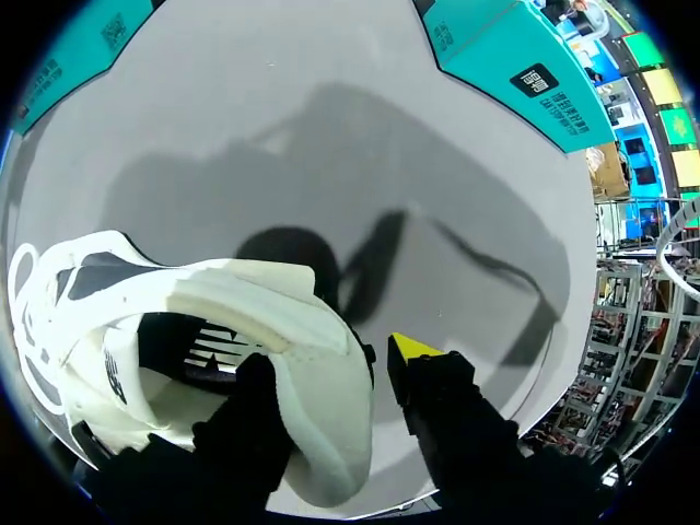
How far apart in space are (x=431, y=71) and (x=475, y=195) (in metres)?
0.148

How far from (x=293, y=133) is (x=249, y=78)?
0.072 metres

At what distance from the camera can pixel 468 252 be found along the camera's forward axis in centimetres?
19.5

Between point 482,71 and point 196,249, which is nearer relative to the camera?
point 196,249

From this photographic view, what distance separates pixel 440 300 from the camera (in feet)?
0.609

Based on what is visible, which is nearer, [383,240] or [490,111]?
[383,240]

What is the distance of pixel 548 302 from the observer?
10.02 inches

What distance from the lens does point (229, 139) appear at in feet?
0.443

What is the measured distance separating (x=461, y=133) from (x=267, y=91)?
185 mm

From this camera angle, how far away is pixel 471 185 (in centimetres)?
19.8

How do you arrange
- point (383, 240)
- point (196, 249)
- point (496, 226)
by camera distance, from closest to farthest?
point (196, 249)
point (383, 240)
point (496, 226)

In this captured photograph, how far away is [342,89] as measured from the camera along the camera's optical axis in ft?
0.524

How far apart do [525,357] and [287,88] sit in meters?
0.421

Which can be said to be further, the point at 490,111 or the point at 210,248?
the point at 490,111

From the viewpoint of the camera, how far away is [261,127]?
142mm

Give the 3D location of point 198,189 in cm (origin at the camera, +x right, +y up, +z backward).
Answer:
(-10.8, 4.3, -13.0)

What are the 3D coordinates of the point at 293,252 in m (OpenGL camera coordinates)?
(-0.041, 0.000, -0.151)

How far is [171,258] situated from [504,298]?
310 millimetres

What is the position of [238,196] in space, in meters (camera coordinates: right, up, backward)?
(-0.078, 0.037, -0.139)

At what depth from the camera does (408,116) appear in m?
0.177

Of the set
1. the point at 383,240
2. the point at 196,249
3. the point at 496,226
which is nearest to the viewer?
the point at 196,249

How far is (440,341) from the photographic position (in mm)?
187

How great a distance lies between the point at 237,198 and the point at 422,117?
6.76 inches
